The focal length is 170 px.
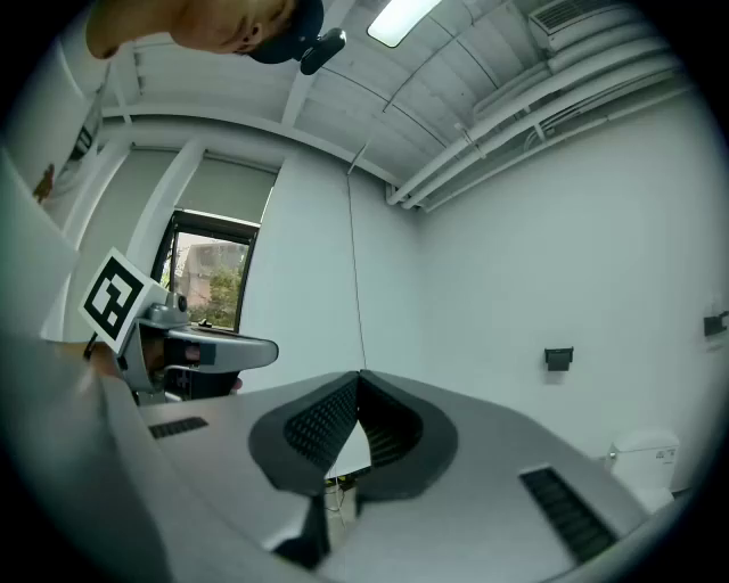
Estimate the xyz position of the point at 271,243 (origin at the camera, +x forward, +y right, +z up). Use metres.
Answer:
(1.043, -0.613, 0.296)

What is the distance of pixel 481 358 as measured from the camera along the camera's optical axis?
1123 mm

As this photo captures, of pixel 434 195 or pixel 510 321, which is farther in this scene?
pixel 434 195

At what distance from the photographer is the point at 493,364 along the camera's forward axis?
1028 millimetres

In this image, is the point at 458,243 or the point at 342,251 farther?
the point at 458,243

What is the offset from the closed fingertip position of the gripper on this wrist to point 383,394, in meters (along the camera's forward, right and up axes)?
(-0.025, 0.017, -0.003)

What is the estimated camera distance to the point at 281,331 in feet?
3.219

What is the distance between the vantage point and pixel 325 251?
1.250 meters

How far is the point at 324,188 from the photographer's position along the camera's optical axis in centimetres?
135.4

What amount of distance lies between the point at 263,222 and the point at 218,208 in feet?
1.678

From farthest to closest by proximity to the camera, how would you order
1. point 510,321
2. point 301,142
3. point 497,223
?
point 301,142 → point 497,223 → point 510,321

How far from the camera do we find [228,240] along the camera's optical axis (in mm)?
1194

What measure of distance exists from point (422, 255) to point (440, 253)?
0.249 meters

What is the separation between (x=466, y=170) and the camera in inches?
55.90

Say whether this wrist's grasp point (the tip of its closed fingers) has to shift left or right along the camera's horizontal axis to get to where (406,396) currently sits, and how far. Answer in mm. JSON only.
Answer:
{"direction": "right", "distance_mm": 27}

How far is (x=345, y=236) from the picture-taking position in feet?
4.518

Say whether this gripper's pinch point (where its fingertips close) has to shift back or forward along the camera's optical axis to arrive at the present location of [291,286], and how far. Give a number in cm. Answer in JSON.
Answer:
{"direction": "forward", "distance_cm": 96.0}

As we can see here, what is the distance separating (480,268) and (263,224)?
168.3 cm

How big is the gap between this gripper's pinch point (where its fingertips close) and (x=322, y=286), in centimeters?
111.7

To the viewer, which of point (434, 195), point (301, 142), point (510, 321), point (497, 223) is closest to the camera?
point (510, 321)

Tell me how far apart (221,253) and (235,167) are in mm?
795

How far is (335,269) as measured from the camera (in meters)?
1.267

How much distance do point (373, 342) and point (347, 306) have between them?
0.348 m

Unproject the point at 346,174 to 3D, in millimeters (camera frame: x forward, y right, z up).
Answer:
(1534, -172, 1129)

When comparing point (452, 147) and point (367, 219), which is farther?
point (367, 219)

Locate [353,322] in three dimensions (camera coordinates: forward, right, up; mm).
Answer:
(1259, -77, -262)

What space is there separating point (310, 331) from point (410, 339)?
36.69 inches
